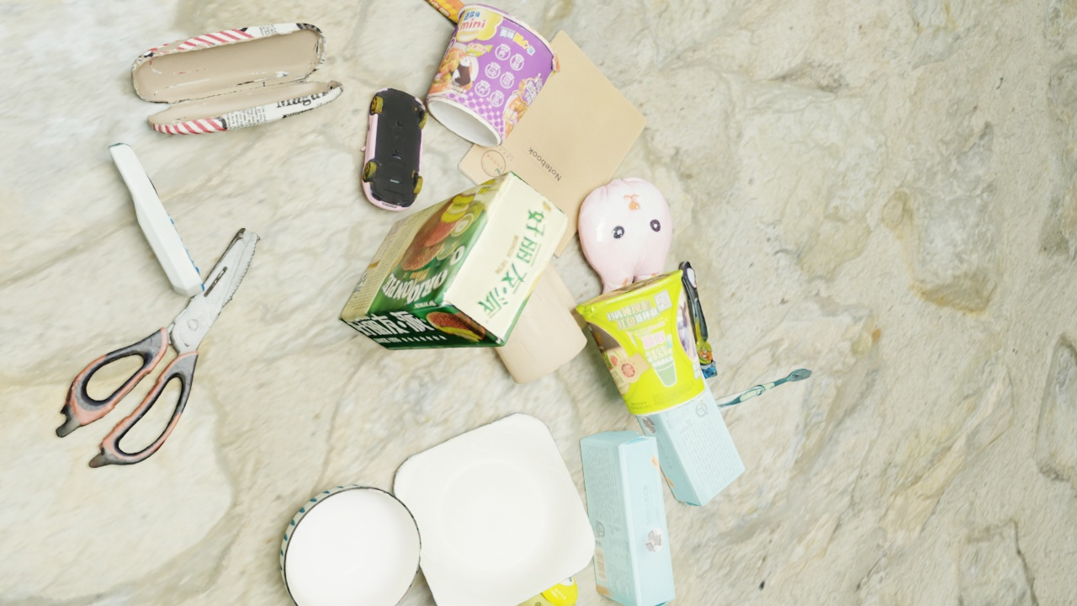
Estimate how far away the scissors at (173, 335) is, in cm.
63.3
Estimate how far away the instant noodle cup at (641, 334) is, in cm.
76.9
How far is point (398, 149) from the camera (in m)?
0.71
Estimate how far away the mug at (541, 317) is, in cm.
77.5
